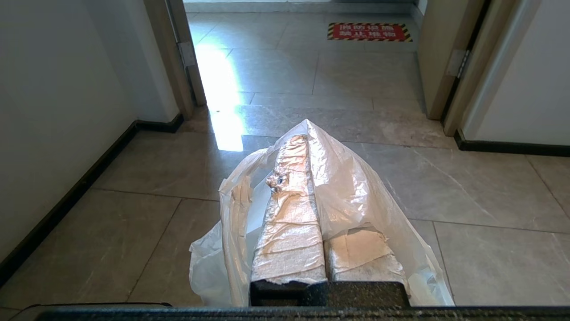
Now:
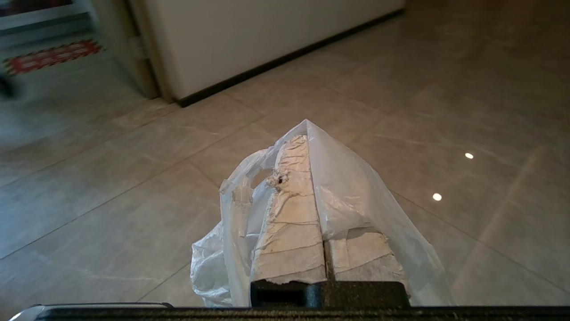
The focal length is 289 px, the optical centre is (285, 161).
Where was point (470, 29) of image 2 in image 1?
out of view
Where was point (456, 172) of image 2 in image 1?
out of view
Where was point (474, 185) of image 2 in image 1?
out of view
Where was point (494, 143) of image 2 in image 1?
out of view
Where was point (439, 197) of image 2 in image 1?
out of view
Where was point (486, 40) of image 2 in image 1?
out of view
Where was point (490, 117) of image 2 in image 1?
out of view
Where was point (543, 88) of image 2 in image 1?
out of view
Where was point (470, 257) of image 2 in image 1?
out of view
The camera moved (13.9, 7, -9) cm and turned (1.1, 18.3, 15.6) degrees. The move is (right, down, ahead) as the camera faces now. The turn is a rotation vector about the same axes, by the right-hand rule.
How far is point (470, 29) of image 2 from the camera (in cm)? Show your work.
Same point in image 1: out of view, so can't triangulate
Depth by eye ≈ 218.8 cm
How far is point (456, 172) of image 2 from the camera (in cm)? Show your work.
Same point in image 1: out of view, so can't triangulate
Depth by eye ≈ 104.7 cm
